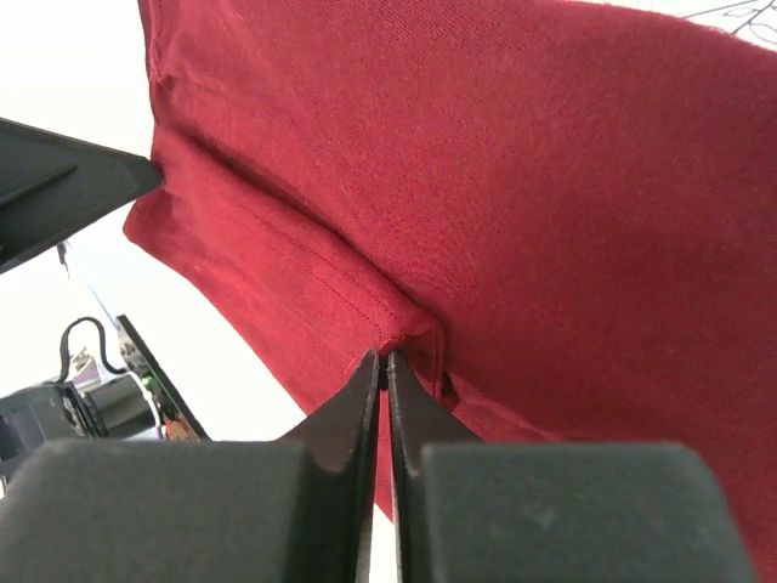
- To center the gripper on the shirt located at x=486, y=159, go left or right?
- The answer is right.
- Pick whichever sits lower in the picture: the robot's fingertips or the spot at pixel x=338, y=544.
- In the picture, the spot at pixel x=338, y=544 appears lower than the robot's fingertips.
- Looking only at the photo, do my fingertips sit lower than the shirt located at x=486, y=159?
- Yes.
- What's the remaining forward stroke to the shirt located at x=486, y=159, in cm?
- 3cm from the fingertips.
